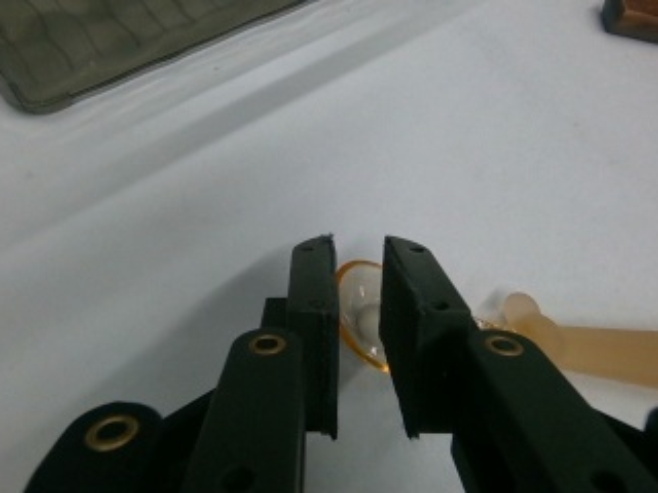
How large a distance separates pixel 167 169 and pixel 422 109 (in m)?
0.085

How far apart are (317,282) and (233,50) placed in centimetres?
10.0

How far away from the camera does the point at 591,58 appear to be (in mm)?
178

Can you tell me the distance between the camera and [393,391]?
112 millimetres

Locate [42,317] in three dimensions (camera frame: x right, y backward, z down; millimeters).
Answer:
(-67, -102, 17)

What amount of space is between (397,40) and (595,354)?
0.398 ft

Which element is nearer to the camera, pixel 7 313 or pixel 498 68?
pixel 7 313

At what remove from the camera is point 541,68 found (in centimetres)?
17.0

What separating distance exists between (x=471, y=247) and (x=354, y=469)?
0.229 feet

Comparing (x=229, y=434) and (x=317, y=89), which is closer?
(x=229, y=434)

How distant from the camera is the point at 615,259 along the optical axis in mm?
141

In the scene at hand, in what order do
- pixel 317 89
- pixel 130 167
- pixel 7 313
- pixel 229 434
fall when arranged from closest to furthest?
pixel 229 434
pixel 7 313
pixel 130 167
pixel 317 89

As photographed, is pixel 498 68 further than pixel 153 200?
Yes

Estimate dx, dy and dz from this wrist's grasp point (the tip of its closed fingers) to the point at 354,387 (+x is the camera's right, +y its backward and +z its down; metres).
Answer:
(-0.001, 0.003, 0.027)

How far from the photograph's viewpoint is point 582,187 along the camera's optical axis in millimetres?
150

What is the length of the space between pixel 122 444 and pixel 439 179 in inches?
4.52

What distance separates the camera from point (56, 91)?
12.2 centimetres

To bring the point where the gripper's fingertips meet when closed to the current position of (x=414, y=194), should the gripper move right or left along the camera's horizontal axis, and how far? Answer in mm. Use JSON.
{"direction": "right", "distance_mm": 19}

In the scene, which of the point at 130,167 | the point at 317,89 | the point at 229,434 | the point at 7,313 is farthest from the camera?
the point at 317,89

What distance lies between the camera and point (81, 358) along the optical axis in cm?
10.1

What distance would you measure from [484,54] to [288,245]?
11.0 centimetres

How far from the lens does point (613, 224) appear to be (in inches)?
5.77

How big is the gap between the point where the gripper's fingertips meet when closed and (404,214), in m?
0.030

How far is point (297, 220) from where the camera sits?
12.5cm

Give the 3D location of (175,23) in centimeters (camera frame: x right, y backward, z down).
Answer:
(-4.7, -13.6, -6.9)

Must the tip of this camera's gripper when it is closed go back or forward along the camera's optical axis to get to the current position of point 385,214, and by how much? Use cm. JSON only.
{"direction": "forward", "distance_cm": 1.8}

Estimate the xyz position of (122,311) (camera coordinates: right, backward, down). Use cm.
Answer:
(-5.0, -10.6, 1.6)
